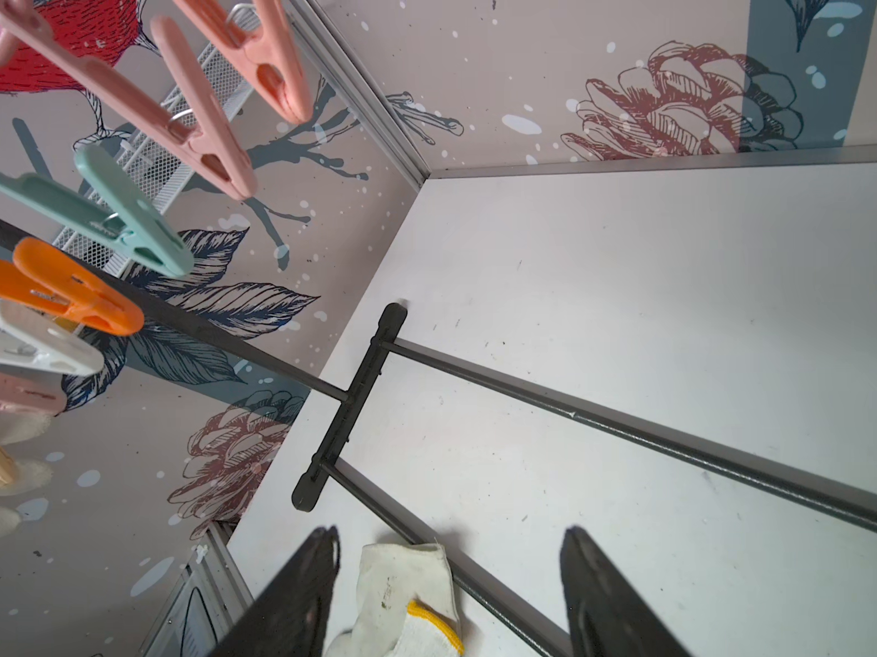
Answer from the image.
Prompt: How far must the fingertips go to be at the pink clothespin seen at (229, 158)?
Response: approximately 18.5 centimeters

